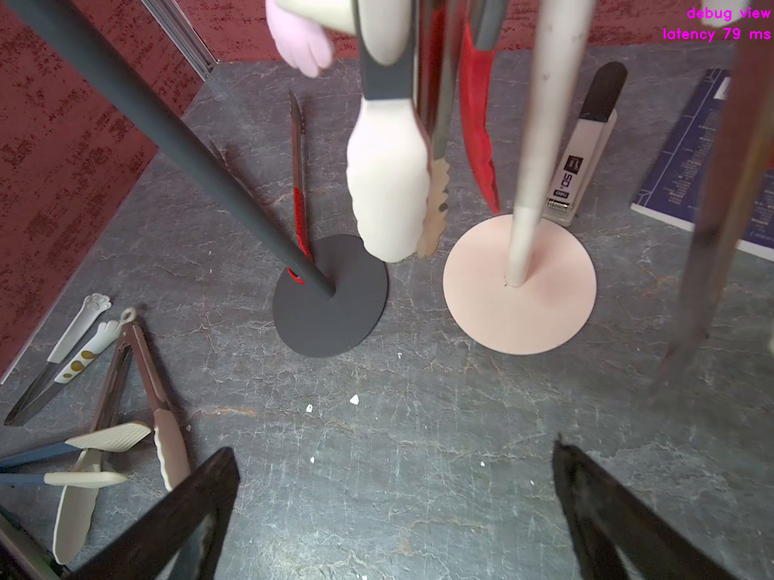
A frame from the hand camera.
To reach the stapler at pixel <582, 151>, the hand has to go right.
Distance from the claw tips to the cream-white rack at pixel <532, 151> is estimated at 0.152 meters.
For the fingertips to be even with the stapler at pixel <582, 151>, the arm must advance 0.270 meters.
